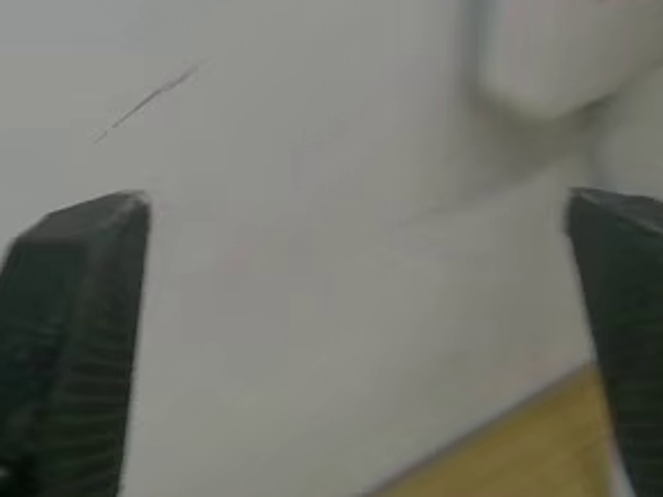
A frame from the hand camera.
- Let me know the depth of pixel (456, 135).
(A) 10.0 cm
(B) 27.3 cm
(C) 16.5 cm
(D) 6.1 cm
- B
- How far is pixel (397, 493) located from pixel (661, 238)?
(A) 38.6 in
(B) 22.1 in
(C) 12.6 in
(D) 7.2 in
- C
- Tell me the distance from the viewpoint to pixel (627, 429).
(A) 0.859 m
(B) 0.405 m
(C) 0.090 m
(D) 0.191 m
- C
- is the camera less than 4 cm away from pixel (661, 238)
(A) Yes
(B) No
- B
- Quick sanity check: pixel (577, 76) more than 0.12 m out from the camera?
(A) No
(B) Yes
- B
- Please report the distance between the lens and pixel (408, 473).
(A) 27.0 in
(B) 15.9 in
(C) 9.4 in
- B
